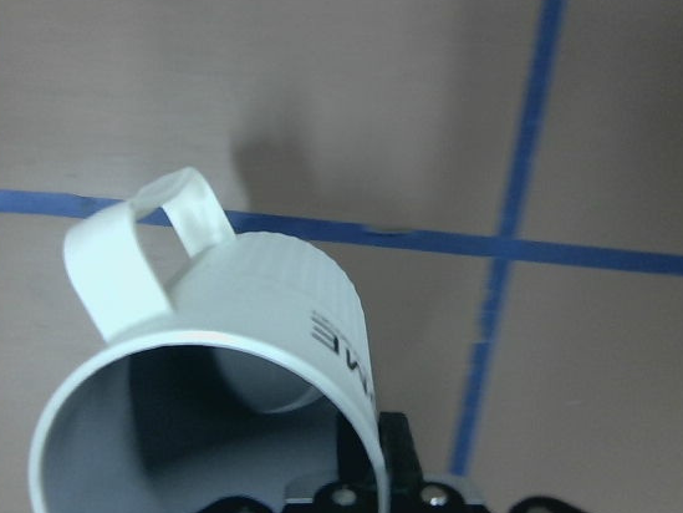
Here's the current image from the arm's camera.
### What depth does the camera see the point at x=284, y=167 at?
25.5 cm.

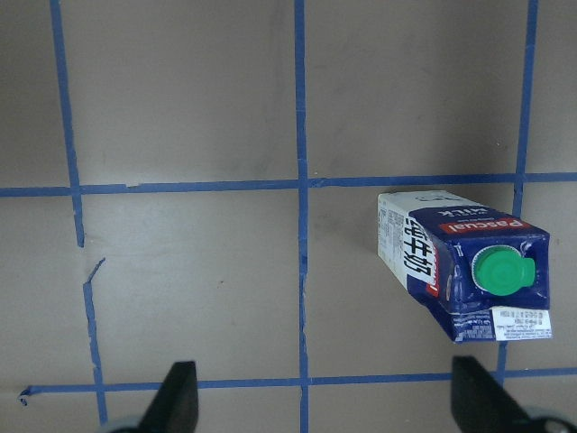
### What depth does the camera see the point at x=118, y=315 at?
48.0 cm.

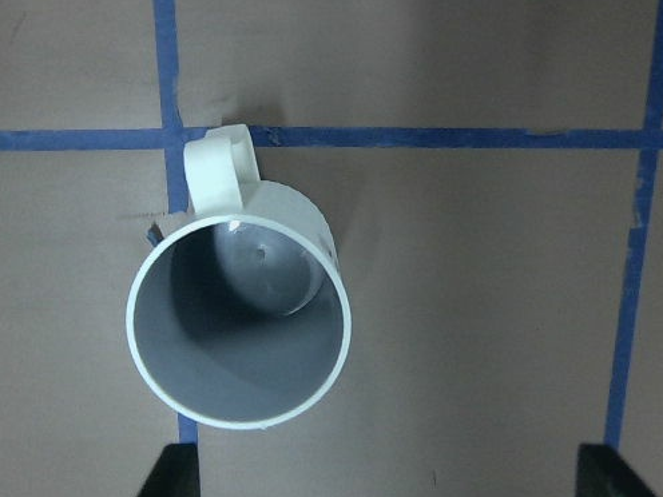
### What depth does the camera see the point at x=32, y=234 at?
31.4 cm.

